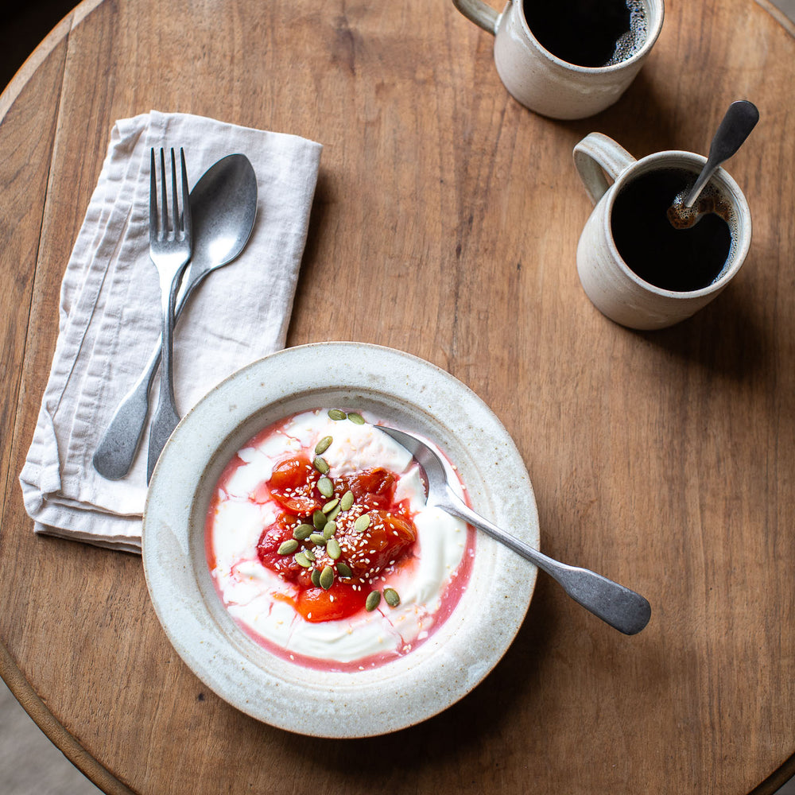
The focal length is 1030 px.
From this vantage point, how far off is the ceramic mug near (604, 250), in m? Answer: About 0.585 m.
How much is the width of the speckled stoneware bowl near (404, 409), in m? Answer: About 0.215 m.
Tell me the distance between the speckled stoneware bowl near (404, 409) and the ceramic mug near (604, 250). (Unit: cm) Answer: About 14.6 cm.
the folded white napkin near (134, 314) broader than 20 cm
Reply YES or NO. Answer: NO.
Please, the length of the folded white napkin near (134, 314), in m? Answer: About 0.270 m.
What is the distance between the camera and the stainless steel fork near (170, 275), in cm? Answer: About 61.2 cm.
